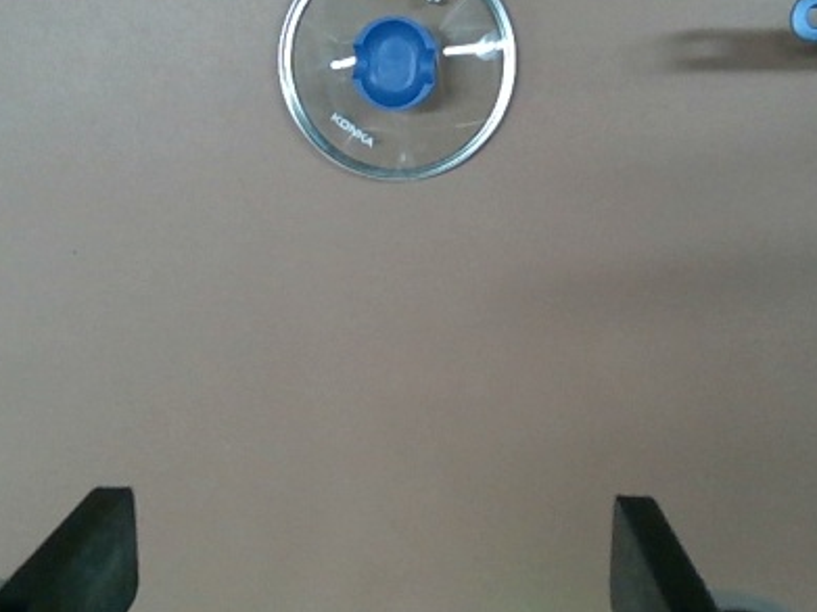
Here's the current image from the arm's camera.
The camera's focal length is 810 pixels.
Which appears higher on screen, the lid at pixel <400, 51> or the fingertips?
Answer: the lid at pixel <400, 51>
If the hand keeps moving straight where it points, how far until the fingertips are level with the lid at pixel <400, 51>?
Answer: 38.8 centimeters
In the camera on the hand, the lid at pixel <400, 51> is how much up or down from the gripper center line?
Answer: up 15.2 centimeters
